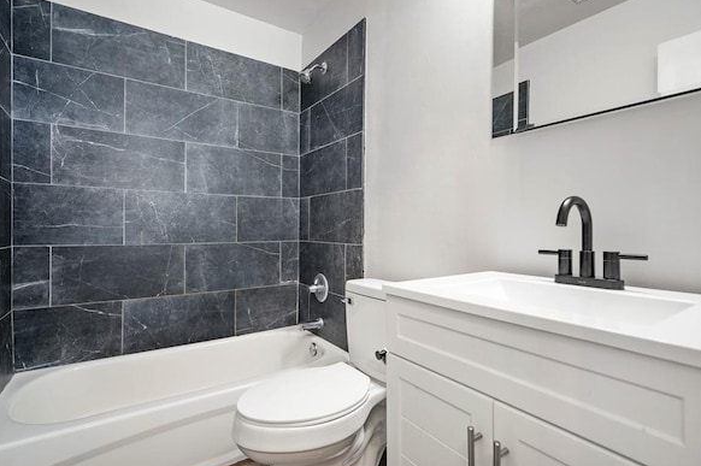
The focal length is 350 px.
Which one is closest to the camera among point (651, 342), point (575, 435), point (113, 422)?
point (651, 342)

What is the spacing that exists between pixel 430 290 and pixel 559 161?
0.63 meters

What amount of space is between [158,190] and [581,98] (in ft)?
6.60

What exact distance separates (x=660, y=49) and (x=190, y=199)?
2111mm

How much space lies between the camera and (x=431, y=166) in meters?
1.54

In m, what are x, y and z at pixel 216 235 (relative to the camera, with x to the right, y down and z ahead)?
(-0.84, 0.01, 2.15)

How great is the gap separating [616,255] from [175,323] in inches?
82.2

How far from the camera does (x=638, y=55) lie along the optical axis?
955 millimetres

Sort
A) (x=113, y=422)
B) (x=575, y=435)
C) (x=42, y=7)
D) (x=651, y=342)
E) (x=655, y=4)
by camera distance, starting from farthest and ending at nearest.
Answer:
1. (x=42, y=7)
2. (x=113, y=422)
3. (x=655, y=4)
4. (x=575, y=435)
5. (x=651, y=342)

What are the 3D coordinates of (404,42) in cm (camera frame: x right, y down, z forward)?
(25, -91, 167)

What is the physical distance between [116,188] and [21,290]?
0.64 meters

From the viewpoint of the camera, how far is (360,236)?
1.88 m

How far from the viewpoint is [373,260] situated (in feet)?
6.09

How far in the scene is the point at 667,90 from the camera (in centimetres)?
90

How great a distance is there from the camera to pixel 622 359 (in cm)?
56

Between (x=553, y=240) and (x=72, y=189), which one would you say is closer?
(x=553, y=240)

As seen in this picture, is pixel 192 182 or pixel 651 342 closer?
pixel 651 342

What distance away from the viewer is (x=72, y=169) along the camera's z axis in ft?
5.76

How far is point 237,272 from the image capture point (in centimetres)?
223

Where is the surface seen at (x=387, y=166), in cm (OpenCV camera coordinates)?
(19, -34, 178)

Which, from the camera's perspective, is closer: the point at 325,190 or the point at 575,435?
the point at 575,435

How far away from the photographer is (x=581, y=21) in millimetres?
1084

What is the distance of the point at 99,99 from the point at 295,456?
1.96m
